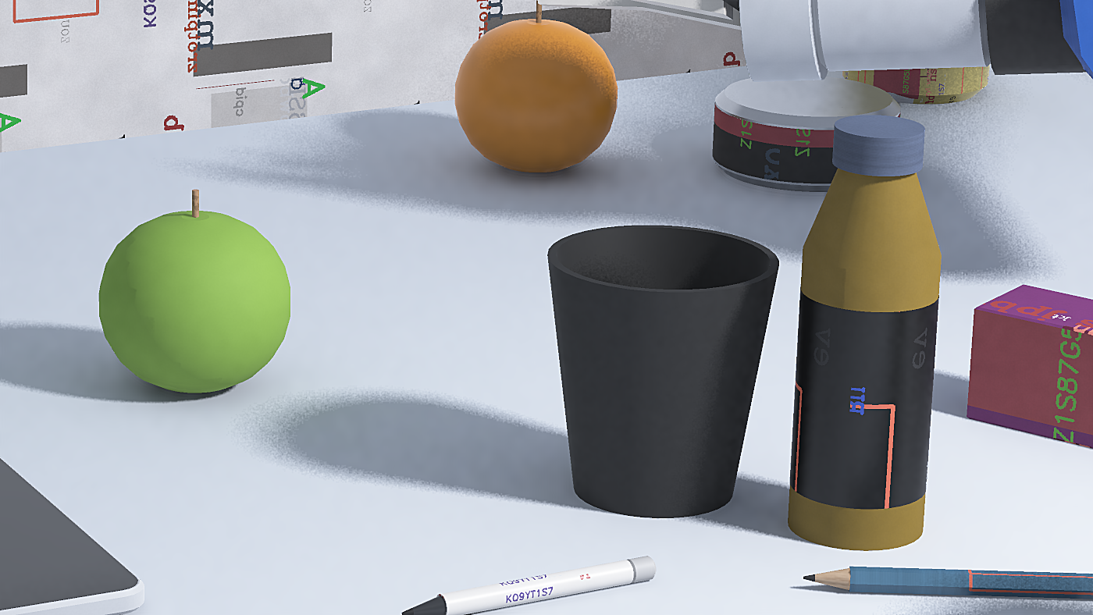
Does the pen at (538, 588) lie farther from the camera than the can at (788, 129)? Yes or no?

no

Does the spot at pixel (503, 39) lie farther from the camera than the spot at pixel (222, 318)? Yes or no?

yes

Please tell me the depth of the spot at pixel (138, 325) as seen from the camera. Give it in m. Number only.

1.36

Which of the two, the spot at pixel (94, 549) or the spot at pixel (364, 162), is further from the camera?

spot at pixel (364, 162)

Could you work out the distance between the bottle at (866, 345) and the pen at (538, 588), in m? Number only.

0.14

